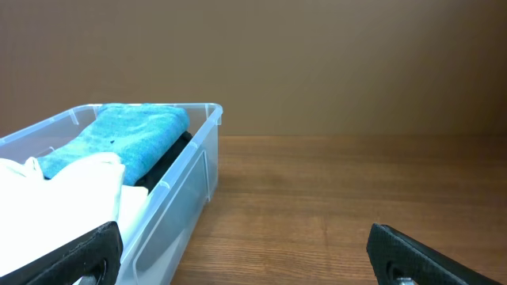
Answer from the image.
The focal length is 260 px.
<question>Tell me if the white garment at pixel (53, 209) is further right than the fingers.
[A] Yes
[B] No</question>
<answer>B</answer>
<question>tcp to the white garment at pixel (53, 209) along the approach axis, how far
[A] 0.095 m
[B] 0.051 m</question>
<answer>A</answer>
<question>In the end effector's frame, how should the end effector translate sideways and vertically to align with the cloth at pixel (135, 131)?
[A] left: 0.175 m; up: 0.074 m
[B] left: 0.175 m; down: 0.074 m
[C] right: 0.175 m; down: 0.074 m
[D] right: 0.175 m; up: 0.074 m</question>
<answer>B</answer>
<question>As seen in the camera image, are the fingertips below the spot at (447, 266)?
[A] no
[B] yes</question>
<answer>A</answer>
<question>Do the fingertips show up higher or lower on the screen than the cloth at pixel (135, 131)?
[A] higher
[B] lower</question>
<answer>B</answer>
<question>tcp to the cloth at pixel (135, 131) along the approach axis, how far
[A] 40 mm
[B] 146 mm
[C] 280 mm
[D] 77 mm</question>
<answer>C</answer>
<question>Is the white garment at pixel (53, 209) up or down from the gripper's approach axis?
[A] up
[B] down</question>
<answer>B</answer>
